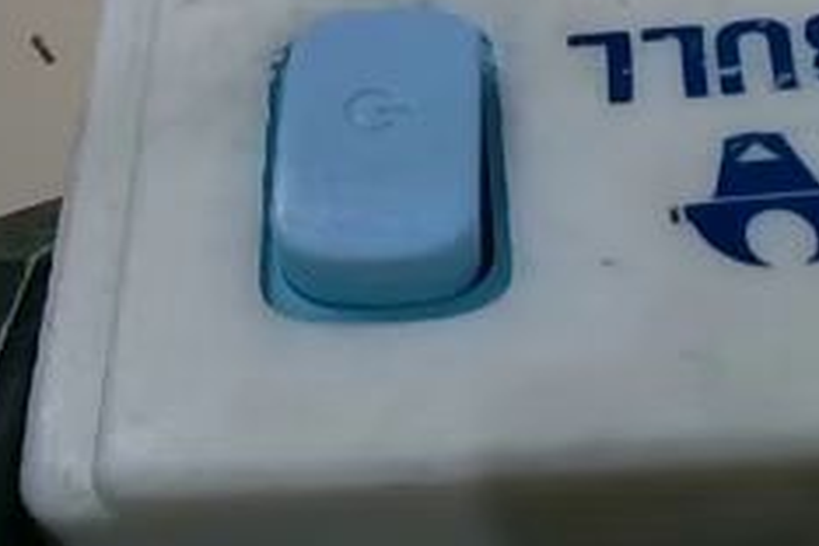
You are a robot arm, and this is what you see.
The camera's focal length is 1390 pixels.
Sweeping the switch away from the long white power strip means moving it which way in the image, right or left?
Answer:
Left.
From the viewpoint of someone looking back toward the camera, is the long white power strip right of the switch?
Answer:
No.
